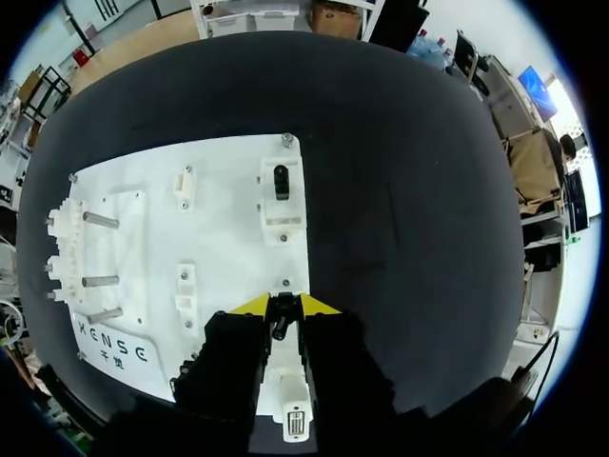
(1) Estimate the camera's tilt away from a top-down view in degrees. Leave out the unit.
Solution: 11
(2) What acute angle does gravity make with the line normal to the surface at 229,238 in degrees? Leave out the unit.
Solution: 1
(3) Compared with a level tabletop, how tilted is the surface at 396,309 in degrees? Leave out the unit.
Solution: 0
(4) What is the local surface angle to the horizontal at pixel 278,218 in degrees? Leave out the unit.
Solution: 12
